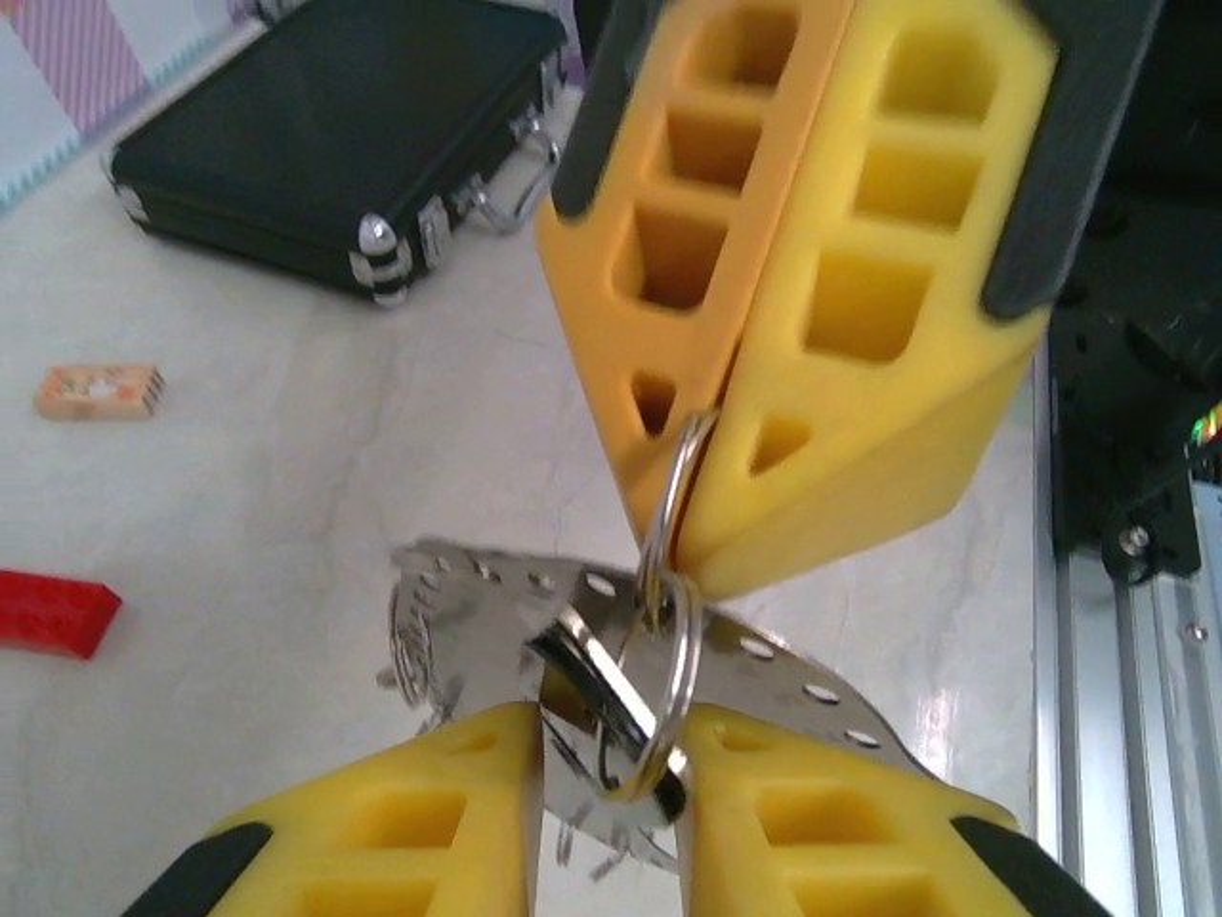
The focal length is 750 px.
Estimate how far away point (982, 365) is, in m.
0.065
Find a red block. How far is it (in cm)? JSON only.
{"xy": [56, 616], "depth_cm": 34.2}
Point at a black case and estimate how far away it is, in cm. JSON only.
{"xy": [327, 161], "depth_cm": 47.0}
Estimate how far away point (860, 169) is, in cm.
7.1
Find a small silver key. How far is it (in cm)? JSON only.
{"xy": [575, 669], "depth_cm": 8.1}
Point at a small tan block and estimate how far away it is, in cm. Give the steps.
Position in the image: (102, 392)
Edges: (98, 365), (98, 419)
Size in pixels = 419 − 365 = 54 px
Actual size ≈ 3.2 cm
Depth = focal length × actual size ÷ size in pixels = 750 × 3.2 ÷ 54 = 44.4 cm
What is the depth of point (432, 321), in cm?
48.1
